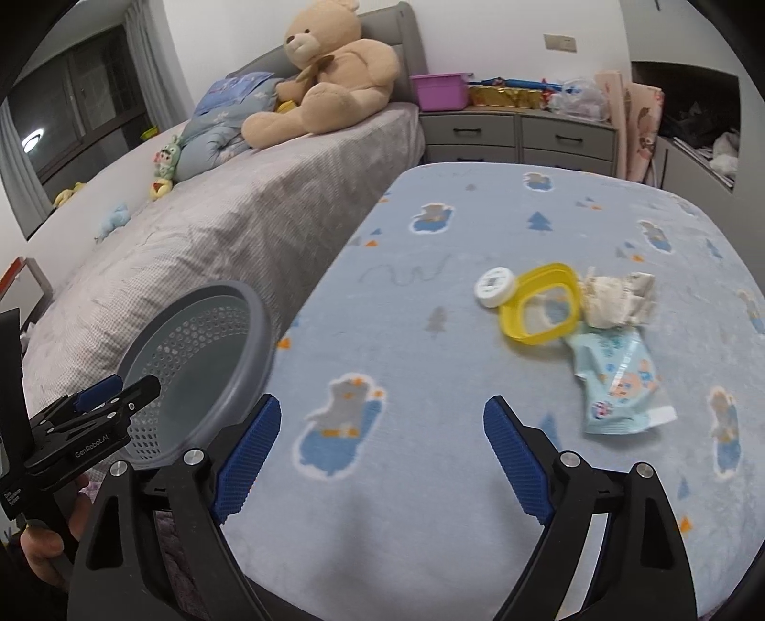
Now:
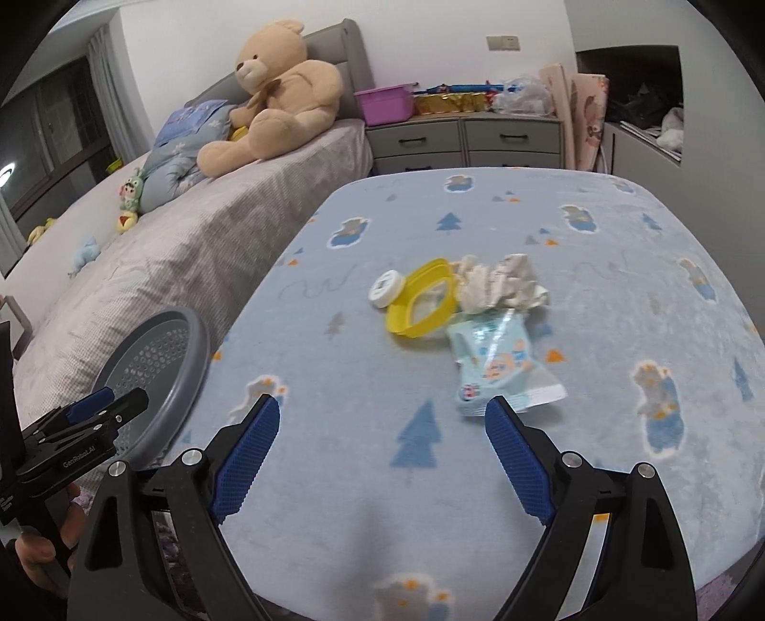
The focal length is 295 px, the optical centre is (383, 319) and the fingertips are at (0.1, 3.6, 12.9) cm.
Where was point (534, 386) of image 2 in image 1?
[653, 406]
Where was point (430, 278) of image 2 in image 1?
[542, 281]
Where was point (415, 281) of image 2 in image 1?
[527, 283]
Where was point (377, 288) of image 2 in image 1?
[486, 285]
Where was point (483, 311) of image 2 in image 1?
[612, 327]
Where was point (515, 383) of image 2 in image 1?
[642, 404]
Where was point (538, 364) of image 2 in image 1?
[660, 386]
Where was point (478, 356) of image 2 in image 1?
[605, 372]
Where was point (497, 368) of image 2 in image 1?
[623, 387]
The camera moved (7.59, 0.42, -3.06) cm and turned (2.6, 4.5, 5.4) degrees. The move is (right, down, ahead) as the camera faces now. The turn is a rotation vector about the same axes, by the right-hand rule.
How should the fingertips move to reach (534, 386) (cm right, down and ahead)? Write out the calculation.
In image 1: (653, 406)
Lens distortion: too large to triangulate
Depth ≈ 16.6 cm
Right of the camera ≈ 9.6 cm
Down from the camera ≈ 4.2 cm
Offset = (right, down, depth) − fingertips = (9.6, 4.2, 16.6) − (0.1, 3.6, 12.9) = (9.5, 0.6, 3.7) cm
Is that point where the fingertips would close? no
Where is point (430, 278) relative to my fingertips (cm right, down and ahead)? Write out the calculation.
In image 1: (542, 281)
Lens distortion: too large to triangulate
Depth ≈ 27.4 cm
Right of the camera = (x − centre x) × depth / focal length = (430 − 383) × 27.4 / 295 = 4.4 cm
Down from the camera = (y − centre y) × depth / focal length = (278 − 319) × 27.4 / 295 = -3.8 cm
Offset = (right, down, depth) − fingertips = (4.4, -3.8, 27.4) − (0.1, 3.6, 12.9) = (4.3, -7.4, 14.5) cm
Is that point where the fingertips would close? no
